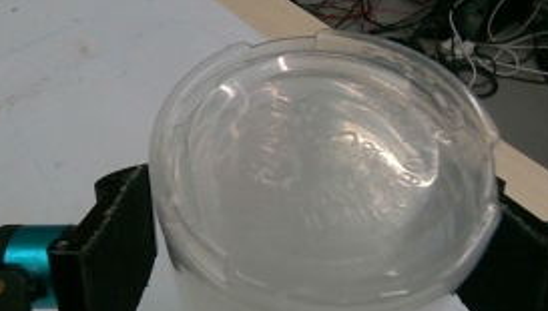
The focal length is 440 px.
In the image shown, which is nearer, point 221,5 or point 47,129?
point 47,129

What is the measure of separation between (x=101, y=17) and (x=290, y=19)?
17.5 cm

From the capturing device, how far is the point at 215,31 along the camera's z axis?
1.249 feet

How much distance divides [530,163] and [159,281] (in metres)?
0.266

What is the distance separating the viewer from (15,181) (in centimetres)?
27.7

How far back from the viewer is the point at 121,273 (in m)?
0.080

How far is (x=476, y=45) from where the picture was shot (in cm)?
142.0

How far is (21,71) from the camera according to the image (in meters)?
0.346

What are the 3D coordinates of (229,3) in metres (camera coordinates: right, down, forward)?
(-0.045, -0.152, 0.439)

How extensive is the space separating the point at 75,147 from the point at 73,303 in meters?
0.253

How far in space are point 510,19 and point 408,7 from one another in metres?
0.344

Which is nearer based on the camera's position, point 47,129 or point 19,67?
point 47,129

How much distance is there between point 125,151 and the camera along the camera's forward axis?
0.967ft

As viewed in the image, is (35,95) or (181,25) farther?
(181,25)

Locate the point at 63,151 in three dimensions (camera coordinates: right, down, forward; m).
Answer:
(-0.146, -0.003, 0.293)

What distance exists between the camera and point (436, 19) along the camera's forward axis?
1436mm

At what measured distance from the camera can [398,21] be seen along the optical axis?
5.156 feet
